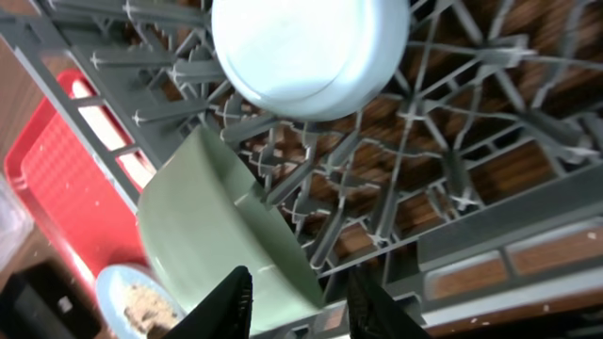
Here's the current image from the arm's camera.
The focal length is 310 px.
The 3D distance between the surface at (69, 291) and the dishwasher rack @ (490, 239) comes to 66.5 centimeters.
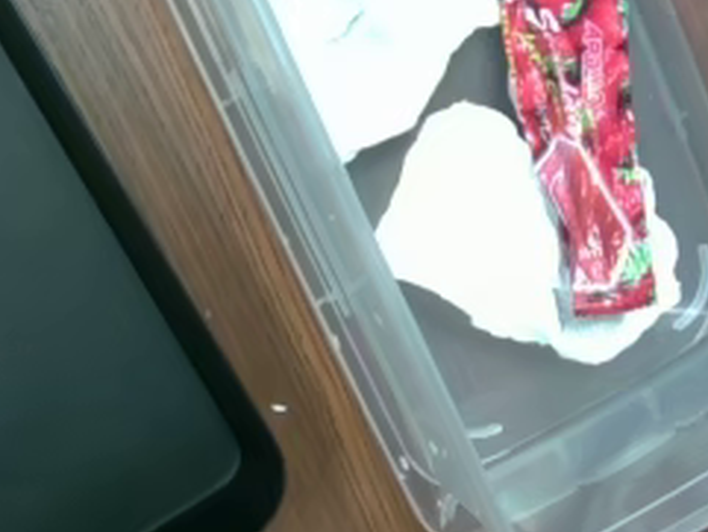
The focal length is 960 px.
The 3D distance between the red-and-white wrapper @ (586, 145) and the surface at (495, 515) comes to 16.0 centimeters.
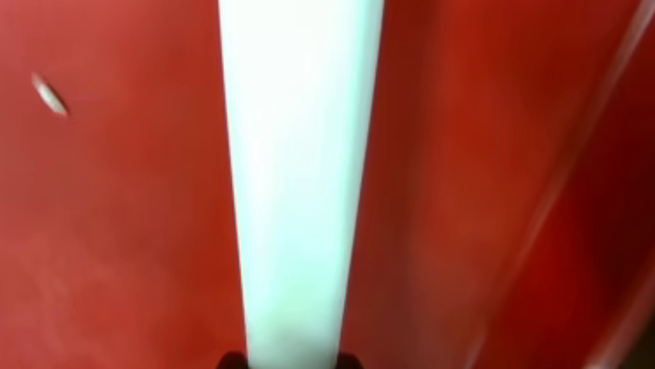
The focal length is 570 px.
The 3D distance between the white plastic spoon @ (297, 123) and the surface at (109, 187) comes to 4.1 centimeters.
